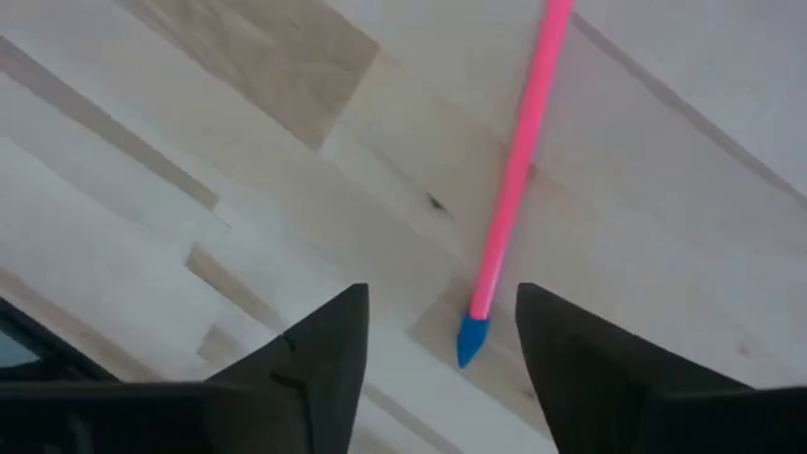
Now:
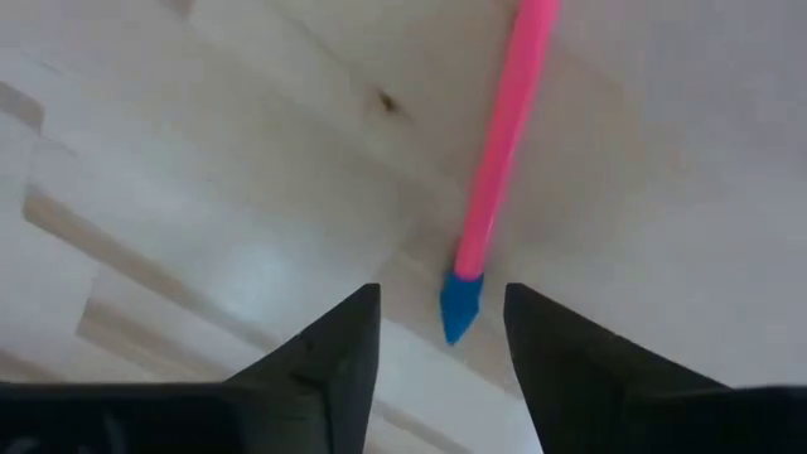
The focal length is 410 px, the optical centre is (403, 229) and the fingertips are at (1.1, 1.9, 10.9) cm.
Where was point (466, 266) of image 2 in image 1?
[476, 308]
